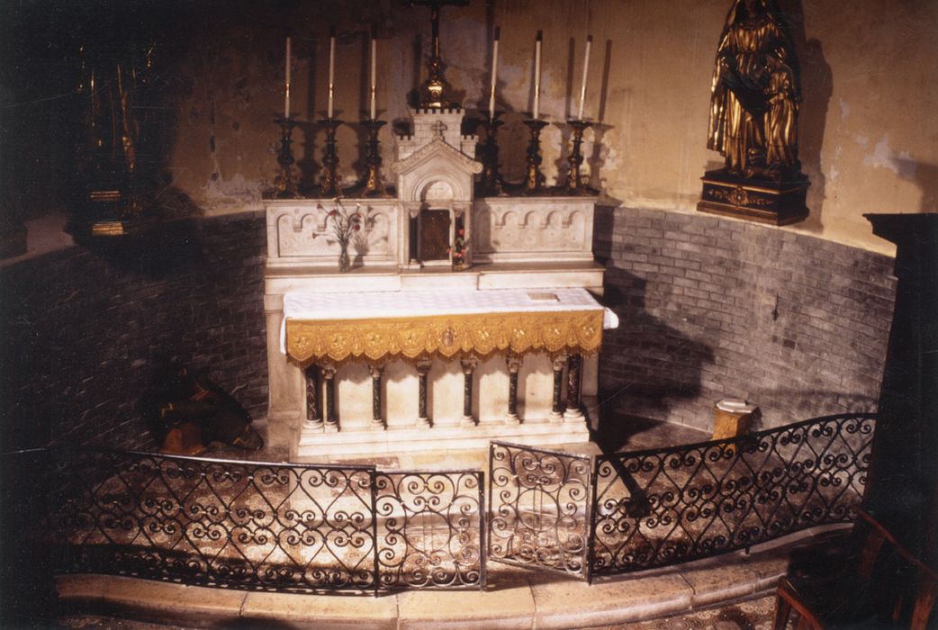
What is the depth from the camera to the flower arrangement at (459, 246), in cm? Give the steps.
Edge pixels: (458, 228), (458, 270)
True size parallel to the image plane ~ 37.9 cm
Size in the image = 270 - 228 = 42 px
Focal length ~ 860 px
Depth = focal length * true size / size in the image = 860 * 37.9 / 42 = 776.0 cm
